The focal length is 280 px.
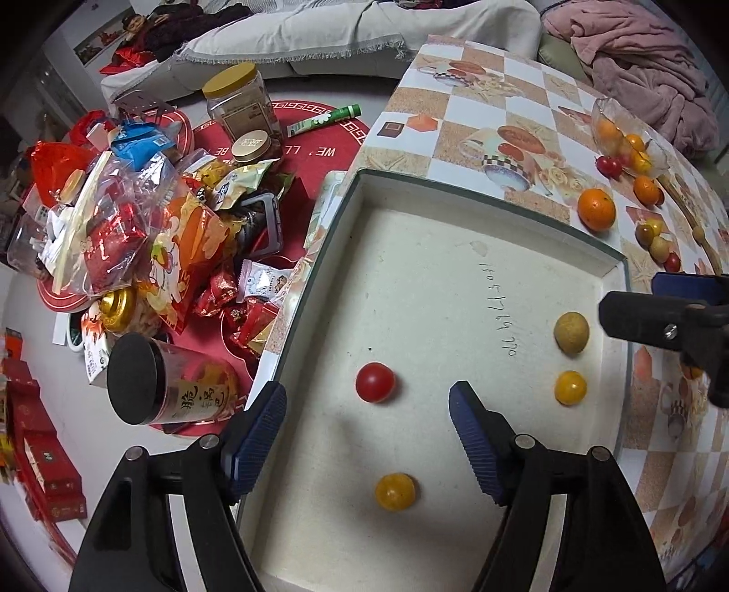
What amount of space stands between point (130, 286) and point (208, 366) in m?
0.20

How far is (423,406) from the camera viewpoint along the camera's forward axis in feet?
0.50

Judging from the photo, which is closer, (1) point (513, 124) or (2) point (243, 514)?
(2) point (243, 514)

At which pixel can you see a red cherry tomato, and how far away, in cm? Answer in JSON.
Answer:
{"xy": [374, 382], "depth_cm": 14.2}

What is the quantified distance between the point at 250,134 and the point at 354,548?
58.4 cm

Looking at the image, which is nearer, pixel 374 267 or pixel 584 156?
pixel 374 267

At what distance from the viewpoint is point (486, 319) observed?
0.543 ft

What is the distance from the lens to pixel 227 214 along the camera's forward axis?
34.8 centimetres

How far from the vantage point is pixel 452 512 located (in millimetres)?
132

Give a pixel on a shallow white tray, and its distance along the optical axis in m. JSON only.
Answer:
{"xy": [459, 200], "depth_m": 0.167}

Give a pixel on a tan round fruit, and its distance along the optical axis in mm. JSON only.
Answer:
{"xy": [572, 333], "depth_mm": 140}

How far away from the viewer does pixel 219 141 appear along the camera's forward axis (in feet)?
1.72

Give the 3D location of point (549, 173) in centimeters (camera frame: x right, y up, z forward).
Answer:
(17.3, 13.0, 20.3)

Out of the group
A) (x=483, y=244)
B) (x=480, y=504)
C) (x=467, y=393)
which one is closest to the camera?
(x=467, y=393)

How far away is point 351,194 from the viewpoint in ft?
0.54

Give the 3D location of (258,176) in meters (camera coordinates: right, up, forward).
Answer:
(-0.159, 0.195, 0.354)

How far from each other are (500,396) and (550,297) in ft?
0.26

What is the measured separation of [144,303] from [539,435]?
51.5 centimetres

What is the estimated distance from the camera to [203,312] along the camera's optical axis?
0.33m

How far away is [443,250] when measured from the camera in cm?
18.2
